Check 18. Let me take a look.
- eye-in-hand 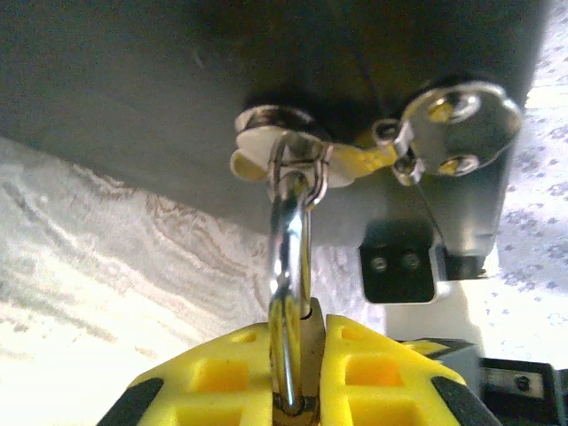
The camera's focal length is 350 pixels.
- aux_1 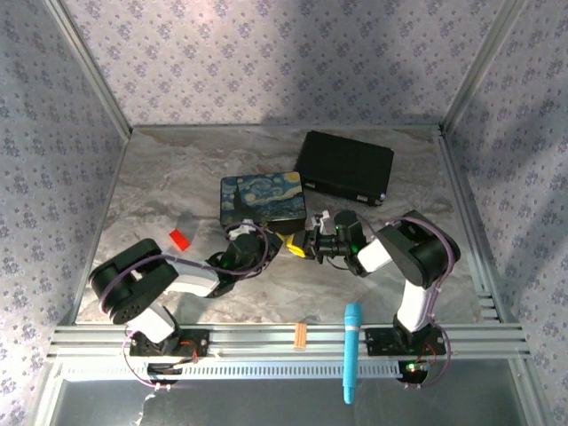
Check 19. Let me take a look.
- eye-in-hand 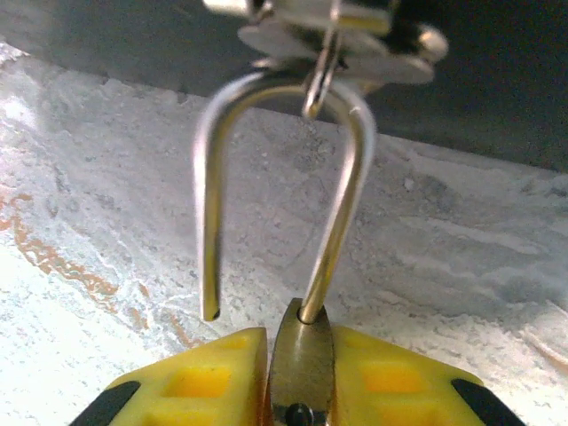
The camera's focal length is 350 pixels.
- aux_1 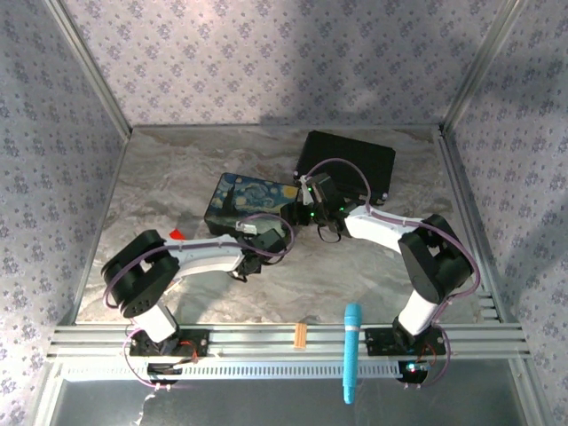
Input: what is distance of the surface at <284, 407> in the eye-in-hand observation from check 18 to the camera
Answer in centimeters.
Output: 6.6 centimetres
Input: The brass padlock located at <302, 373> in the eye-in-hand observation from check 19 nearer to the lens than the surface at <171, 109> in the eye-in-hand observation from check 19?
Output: Yes
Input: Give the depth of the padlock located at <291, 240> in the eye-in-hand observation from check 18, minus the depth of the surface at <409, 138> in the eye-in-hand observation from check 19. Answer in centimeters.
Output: -3.0 centimetres
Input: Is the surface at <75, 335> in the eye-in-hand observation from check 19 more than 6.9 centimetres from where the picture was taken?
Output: Yes
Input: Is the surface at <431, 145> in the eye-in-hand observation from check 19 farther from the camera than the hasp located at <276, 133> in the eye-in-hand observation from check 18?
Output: Yes
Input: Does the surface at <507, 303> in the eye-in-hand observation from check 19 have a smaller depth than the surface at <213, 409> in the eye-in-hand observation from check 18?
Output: No
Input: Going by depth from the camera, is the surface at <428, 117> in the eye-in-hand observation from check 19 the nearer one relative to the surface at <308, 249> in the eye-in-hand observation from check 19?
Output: Yes
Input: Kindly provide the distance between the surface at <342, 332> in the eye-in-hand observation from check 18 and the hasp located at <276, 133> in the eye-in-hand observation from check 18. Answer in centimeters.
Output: 5.2 centimetres
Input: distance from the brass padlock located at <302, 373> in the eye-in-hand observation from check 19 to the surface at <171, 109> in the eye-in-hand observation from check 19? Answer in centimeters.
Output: 8.6 centimetres
